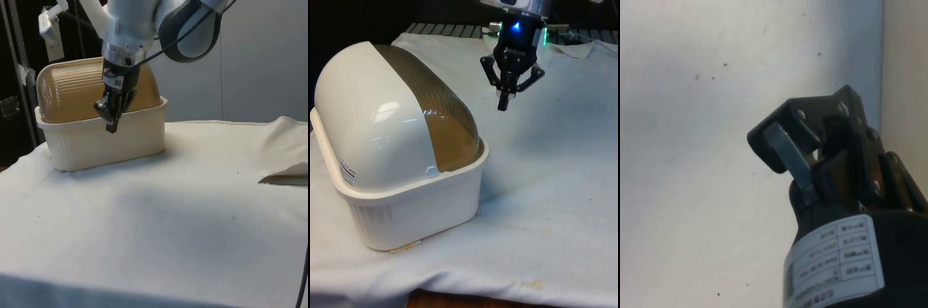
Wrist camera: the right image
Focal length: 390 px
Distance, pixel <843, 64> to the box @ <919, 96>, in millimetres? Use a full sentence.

Measured point to point, pixel <843, 64> and the box @ <919, 96> are 87 millimetres apart.

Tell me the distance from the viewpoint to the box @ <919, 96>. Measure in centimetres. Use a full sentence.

The estimated depth of the box @ <919, 96> from the camera is 32.9 centimetres.

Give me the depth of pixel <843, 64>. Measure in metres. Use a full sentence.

The distance from the camera to pixel <843, 64> is 0.383 metres.

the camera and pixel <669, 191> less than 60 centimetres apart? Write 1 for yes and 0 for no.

1

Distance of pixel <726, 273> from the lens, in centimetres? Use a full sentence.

The depth of pixel <726, 273> is 45.4 centimetres.

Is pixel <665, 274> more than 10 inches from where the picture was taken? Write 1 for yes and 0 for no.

1

